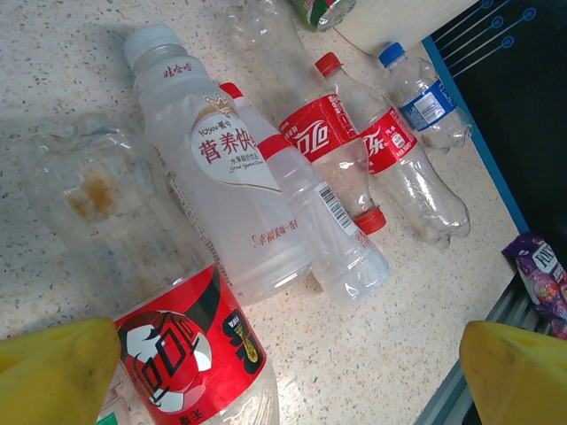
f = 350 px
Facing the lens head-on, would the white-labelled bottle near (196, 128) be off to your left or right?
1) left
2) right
2) right
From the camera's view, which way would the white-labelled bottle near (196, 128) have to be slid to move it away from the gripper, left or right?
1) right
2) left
2) left
